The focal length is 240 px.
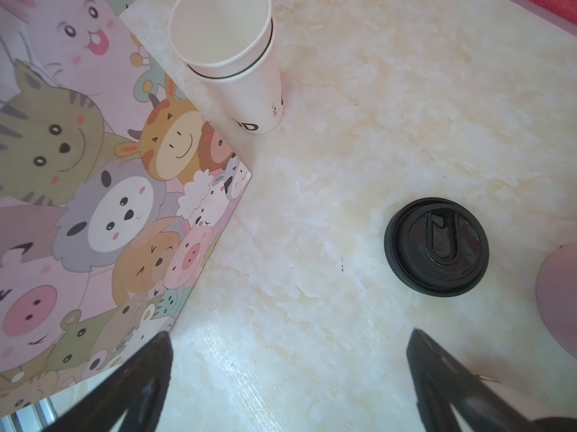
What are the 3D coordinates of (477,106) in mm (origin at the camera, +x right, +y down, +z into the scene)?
(215, -117, 273)

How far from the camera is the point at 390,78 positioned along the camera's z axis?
0.294 metres

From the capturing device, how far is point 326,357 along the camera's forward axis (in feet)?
0.817

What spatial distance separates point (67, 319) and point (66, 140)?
107 millimetres

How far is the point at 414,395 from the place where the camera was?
23.3 centimetres

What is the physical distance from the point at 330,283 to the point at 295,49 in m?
0.286

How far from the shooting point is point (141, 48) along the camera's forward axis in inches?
4.95

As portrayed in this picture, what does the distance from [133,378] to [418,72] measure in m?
0.364

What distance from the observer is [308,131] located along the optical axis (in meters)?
0.297

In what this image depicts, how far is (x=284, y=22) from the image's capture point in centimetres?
33.1

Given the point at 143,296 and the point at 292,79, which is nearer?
the point at 143,296

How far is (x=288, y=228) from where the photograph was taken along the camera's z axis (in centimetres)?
27.8

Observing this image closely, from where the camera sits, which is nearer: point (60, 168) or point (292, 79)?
point (60, 168)

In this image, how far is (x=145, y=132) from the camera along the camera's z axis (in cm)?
14.6

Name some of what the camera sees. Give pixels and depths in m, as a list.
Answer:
- loose black lid (437, 247): 0.228 m
- marbled tabletop (313, 168): 0.287 m

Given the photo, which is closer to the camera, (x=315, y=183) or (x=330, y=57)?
(x=315, y=183)

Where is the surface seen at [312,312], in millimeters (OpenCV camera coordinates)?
(25, 95, 259)

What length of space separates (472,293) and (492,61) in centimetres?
25.0
